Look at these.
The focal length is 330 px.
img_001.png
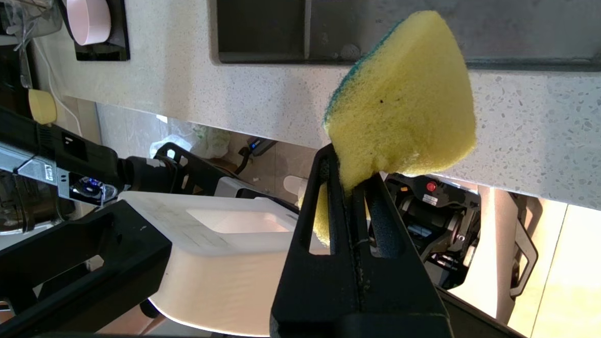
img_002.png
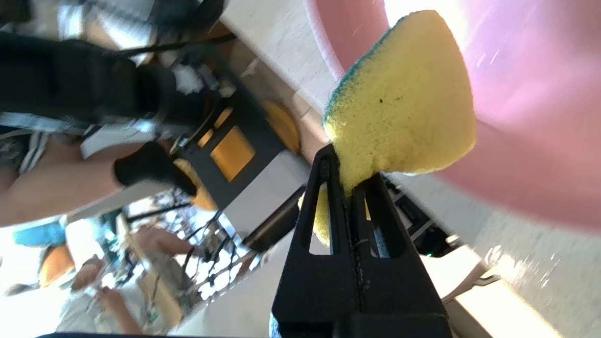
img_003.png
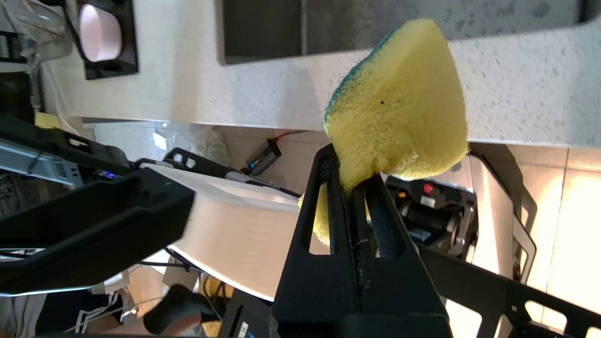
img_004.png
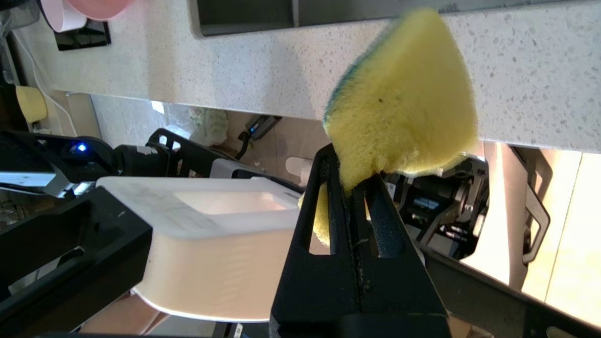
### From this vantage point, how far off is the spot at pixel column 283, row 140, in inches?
Depth: 70.9 inches.

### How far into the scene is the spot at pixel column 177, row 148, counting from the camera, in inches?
25.2 inches.

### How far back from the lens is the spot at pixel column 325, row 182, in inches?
Maybe 4.9 inches.

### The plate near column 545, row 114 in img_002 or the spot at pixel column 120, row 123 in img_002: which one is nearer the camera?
The plate near column 545, row 114 in img_002 is closer to the camera.

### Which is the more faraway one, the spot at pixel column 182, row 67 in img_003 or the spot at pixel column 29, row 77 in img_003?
That's the spot at pixel column 29, row 77 in img_003.

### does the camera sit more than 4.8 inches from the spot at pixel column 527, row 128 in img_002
yes

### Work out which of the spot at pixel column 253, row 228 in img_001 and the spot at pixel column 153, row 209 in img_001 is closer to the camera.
The spot at pixel column 153, row 209 in img_001 is closer to the camera.

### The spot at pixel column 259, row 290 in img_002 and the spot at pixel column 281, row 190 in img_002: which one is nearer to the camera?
The spot at pixel column 259, row 290 in img_002 is closer to the camera.

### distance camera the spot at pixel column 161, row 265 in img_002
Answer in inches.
Close to 62.7 inches.

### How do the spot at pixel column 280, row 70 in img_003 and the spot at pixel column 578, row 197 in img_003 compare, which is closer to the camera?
The closer one is the spot at pixel column 280, row 70 in img_003.

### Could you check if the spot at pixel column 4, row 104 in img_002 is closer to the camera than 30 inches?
yes

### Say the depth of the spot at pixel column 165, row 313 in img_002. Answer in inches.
The camera is 57.5 inches from the spot at pixel column 165, row 313 in img_002.

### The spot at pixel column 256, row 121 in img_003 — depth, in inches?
21.2 inches from the camera.

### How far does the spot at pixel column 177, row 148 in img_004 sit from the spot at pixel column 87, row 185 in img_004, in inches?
The distance is about 6.4 inches.

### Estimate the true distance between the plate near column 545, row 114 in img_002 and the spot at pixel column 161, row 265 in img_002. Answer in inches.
My estimate is 66.3 inches.

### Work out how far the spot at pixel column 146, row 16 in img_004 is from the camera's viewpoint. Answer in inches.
22.3 inches or so.

